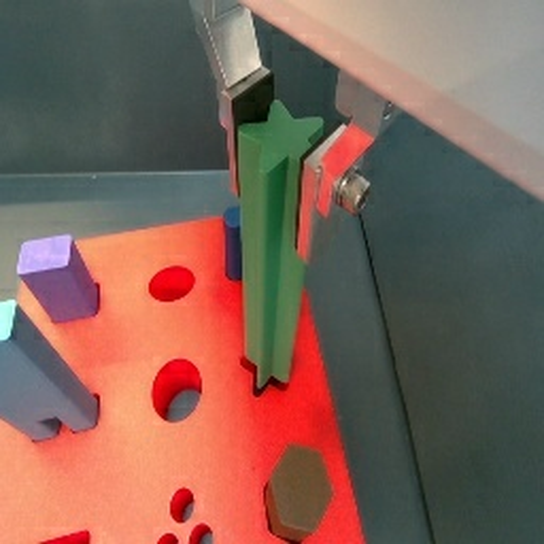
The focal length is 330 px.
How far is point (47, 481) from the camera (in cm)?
20.7
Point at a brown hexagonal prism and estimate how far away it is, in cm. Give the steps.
Position in the image: (300, 489)
Edge pixels: (271, 480), (326, 508)
Apparent size = √((326 - 271)² + (508 - 480)²) = 62 px
Physical size ≈ 2.9 cm
Distance from the camera = focal length × physical size / apparent size = 330 × 2.9 / 62 = 15.4 cm
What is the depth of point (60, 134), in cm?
35.4
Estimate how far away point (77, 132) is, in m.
0.354
